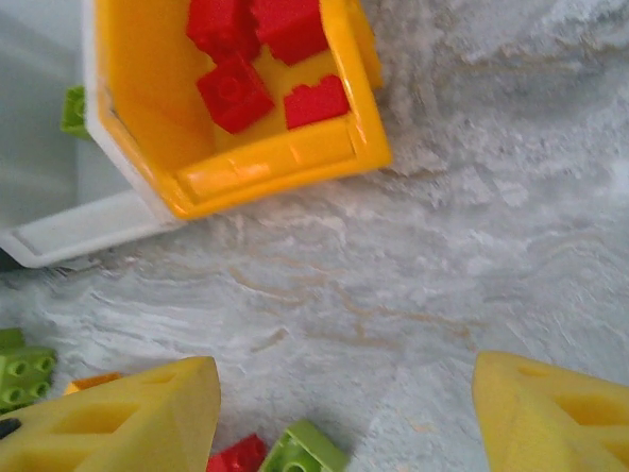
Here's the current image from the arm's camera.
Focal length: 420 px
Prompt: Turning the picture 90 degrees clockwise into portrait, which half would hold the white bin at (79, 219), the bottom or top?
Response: top

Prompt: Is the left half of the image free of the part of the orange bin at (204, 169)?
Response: no

